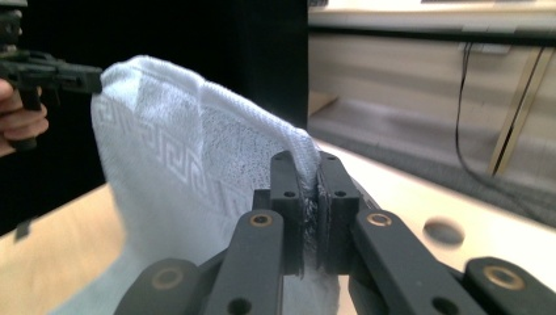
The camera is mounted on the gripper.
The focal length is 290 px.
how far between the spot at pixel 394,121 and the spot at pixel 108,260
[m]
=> 1.762 m.
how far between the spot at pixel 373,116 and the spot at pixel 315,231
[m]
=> 1.963 m.
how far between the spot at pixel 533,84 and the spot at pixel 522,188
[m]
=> 0.472 m.
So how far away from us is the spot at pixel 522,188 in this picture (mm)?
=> 1271 mm.
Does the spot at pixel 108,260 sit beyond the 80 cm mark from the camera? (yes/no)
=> No.
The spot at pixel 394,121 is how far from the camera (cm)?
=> 182.4 cm.
